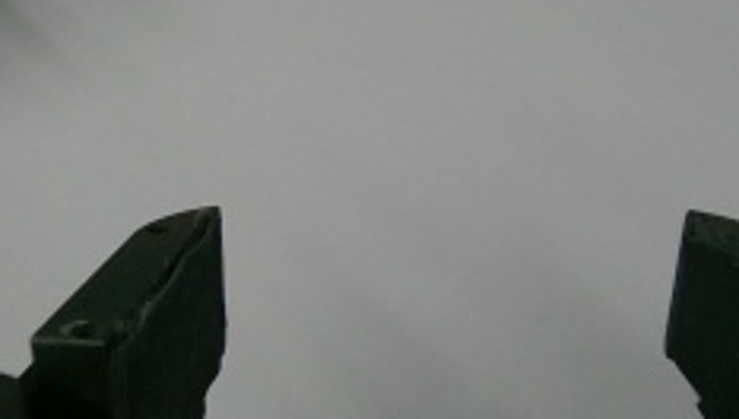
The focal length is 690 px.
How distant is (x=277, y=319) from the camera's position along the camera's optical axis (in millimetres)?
203

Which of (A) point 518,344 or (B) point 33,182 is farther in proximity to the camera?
(B) point 33,182

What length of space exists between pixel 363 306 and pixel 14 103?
185 millimetres

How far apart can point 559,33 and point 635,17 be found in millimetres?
31

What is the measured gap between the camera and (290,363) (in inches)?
7.61

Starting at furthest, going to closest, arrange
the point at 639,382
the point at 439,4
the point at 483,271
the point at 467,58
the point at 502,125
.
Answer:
1. the point at 439,4
2. the point at 467,58
3. the point at 502,125
4. the point at 483,271
5. the point at 639,382

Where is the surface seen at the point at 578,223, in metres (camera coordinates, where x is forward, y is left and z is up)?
(0.209, -0.064, -0.004)

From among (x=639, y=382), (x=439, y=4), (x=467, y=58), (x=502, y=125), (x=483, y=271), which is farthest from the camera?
(x=439, y=4)

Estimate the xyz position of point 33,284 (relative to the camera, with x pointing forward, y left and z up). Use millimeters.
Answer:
(225, 109, -24)

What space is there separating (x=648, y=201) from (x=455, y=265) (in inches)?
2.49

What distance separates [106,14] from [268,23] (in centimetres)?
8.3

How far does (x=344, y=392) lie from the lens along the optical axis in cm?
18.6

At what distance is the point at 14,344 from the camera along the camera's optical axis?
0.691 feet

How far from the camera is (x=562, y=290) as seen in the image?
0.640ft

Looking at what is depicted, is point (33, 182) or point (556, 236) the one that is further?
point (33, 182)

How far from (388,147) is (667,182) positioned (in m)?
0.092

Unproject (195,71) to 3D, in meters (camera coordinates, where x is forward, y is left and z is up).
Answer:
(0.284, 0.072, 0.057)

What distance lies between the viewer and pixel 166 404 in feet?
0.262

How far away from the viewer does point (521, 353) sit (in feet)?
0.607

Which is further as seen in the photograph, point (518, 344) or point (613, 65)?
point (613, 65)

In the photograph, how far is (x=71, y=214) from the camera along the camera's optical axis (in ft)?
0.794

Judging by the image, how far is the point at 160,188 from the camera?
24.4cm

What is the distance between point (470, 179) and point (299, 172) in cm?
5.9
